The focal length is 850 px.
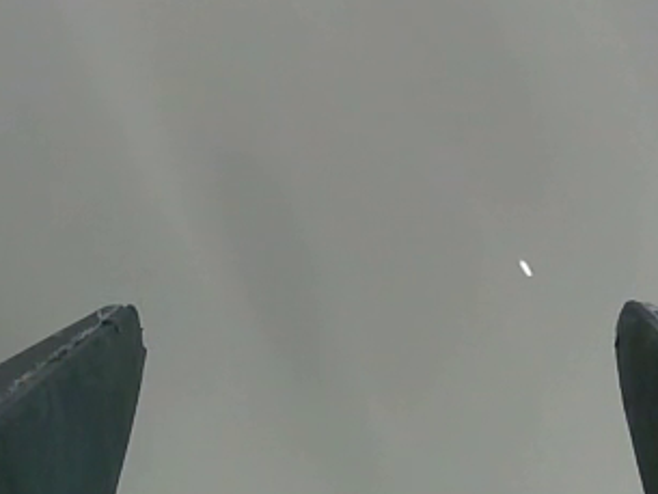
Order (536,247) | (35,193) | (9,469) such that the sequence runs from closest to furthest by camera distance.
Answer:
(9,469)
(35,193)
(536,247)

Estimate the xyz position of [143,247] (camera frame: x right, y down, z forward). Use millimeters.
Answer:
(-73, 0, 338)

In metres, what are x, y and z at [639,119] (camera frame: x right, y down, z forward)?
(0.151, -0.062, 0.399)

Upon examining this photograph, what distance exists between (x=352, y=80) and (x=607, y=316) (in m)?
0.158

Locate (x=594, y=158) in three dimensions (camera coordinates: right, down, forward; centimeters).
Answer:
(12.5, -4.2, 39.1)

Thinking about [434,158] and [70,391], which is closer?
[70,391]

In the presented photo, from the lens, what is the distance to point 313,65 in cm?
36.3

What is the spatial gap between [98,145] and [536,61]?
201 mm

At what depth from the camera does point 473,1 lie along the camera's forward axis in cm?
38.5

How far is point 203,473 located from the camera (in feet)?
1.097

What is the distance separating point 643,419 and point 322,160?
0.243 metres

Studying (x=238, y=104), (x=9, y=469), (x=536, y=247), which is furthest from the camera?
(x=536, y=247)

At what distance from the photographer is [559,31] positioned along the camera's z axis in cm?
39.3

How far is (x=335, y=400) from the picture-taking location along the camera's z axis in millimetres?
350

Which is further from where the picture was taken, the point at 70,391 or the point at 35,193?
the point at 35,193

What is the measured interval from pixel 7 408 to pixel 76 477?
2.5 centimetres

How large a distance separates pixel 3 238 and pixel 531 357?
22.5cm

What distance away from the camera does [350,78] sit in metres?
0.366

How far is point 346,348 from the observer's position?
1.159 feet

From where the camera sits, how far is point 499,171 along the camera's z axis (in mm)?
378

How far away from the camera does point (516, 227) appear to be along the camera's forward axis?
0.377m

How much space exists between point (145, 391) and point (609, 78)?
0.256 meters
